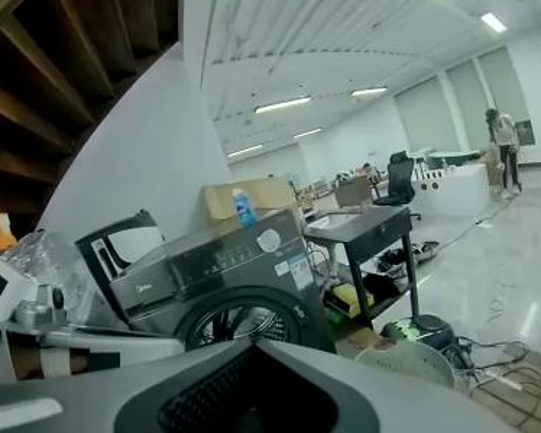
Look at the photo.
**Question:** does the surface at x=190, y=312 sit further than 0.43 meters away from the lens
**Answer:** Yes.

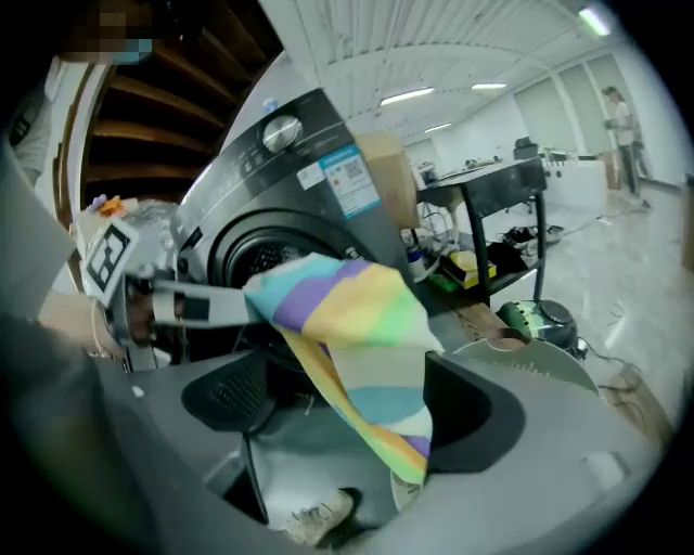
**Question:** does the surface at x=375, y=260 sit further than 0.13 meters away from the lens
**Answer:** Yes.

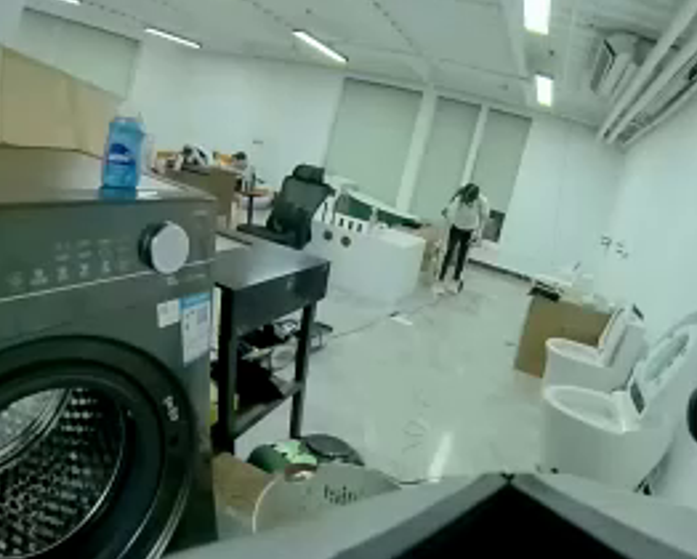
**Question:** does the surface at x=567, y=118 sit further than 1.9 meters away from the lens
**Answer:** Yes.

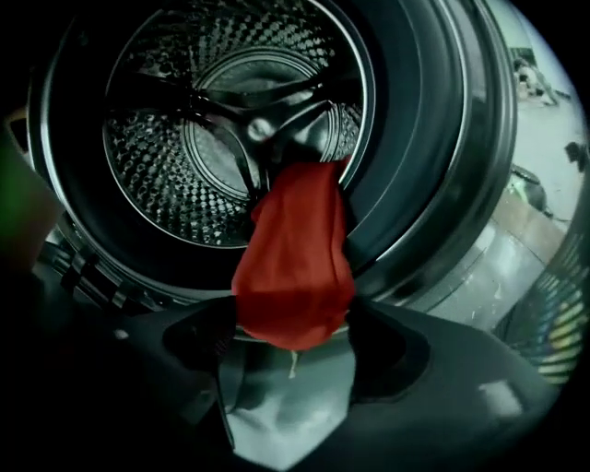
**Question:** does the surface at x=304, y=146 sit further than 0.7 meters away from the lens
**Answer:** No.

